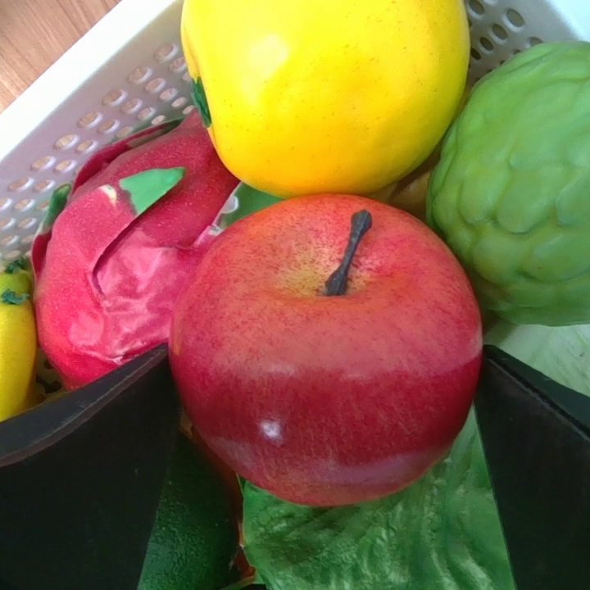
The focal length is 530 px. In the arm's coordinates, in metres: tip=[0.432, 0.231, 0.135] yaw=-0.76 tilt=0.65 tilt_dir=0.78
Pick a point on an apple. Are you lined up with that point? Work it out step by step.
Apple: pixel (327, 345)
Going straight down, the gripper lands at: (325, 354)
Offset right in the image ≈ 0.000 m
Offset up in the image ≈ 0.017 m
Image right, in the arm's axes = (cos(yaw), sin(yaw)) = (cos(-0.76), sin(-0.76)) = (0.725, -0.689)
Image up, in the arm's axes = (-sin(yaw), cos(yaw)) = (0.689, 0.725)
Move = offset right × image right + offset up × image up = 0.000 × (0.725, -0.689) + 0.017 × (0.689, 0.725) = (0.012, 0.012) m
New position = tip + move = (0.432, 0.231) + (0.012, 0.012) = (0.444, 0.243) m
Length of the move = √(0.012² + 0.012²) = 0.017 m
Lined up (within 0.02 m)? 0.017 < 0.02, so yes
